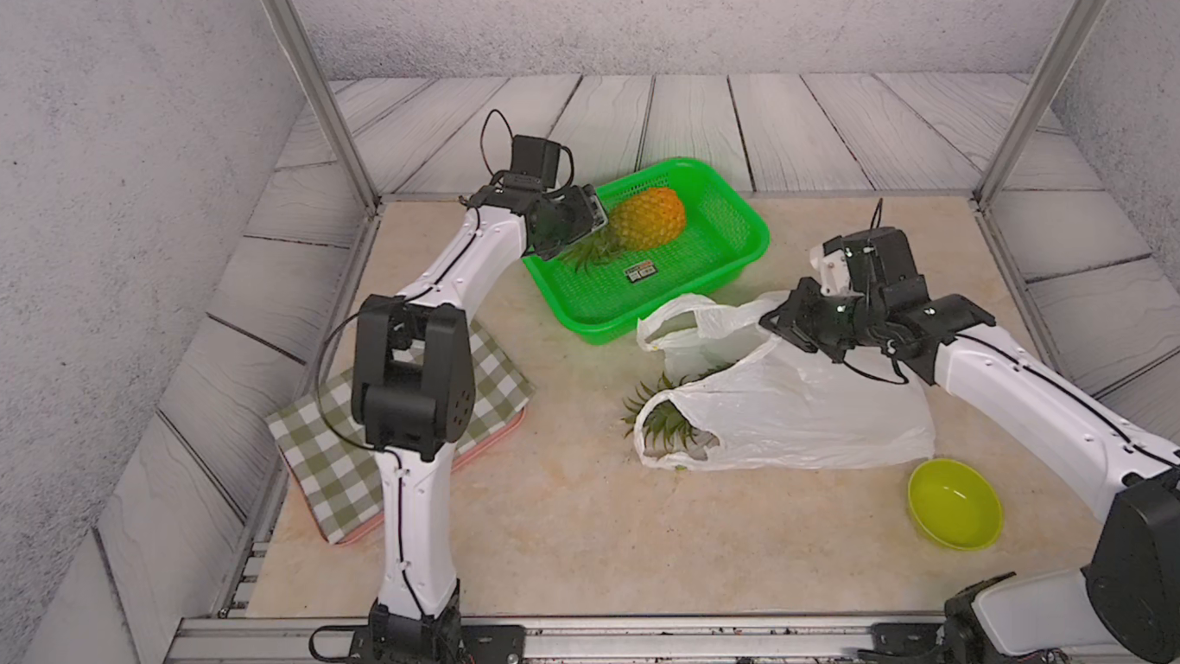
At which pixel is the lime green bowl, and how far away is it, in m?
(954, 505), 0.854 m
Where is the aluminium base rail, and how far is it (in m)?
(569, 662), 0.759 m
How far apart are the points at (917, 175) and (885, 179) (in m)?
0.058
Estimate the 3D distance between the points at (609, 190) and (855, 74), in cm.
45.5
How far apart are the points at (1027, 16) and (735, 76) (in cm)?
44.7
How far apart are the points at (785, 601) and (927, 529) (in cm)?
19.4
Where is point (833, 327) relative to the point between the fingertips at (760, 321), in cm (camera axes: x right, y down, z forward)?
5.9, -0.7, -11.8
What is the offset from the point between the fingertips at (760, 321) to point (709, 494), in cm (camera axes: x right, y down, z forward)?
-6.2, 23.7, 3.4
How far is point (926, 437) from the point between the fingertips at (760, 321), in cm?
27.6
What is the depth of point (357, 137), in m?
1.170
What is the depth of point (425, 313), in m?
0.583
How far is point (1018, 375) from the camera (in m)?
0.533
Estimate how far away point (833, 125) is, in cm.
116.1
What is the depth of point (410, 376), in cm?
55.8
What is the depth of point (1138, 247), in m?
0.896
